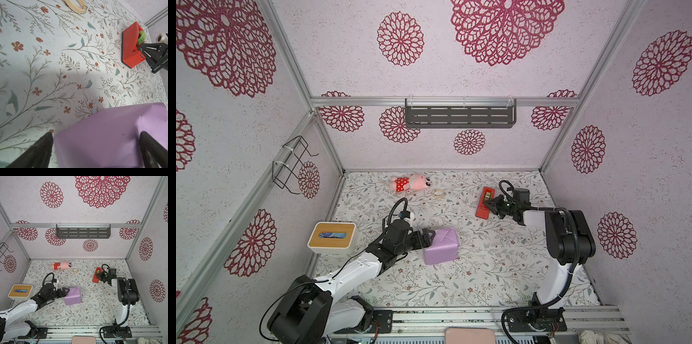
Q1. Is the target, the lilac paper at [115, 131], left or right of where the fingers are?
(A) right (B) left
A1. (A) right

